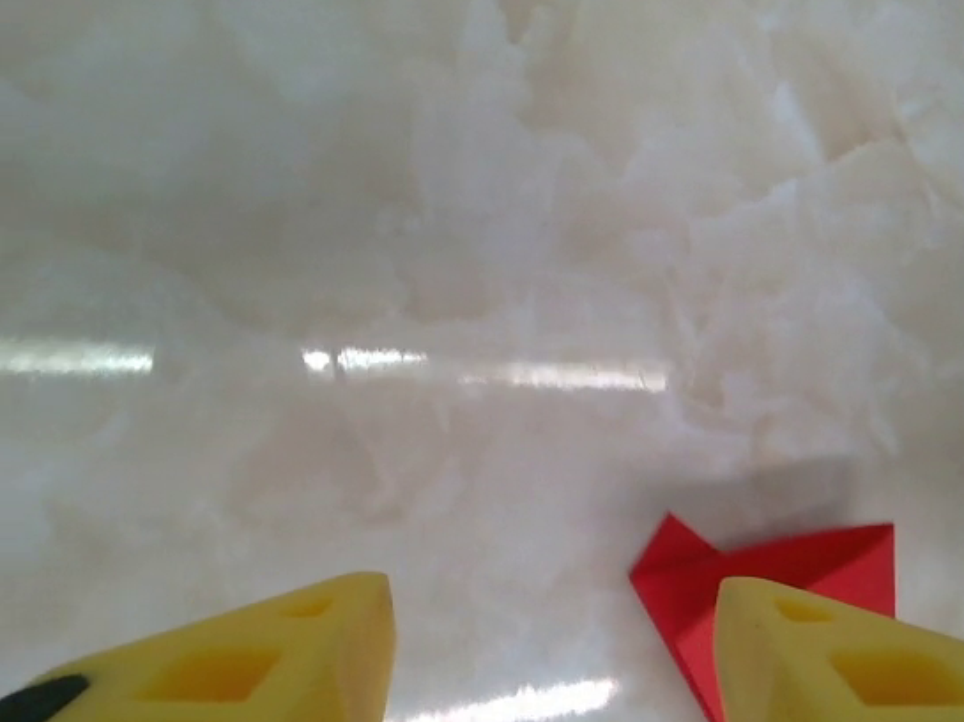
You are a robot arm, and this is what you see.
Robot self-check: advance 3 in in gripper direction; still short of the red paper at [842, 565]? no
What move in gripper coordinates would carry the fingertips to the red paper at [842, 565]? 6.7 cm to the right, 4.4 cm down, 5.6 cm forward
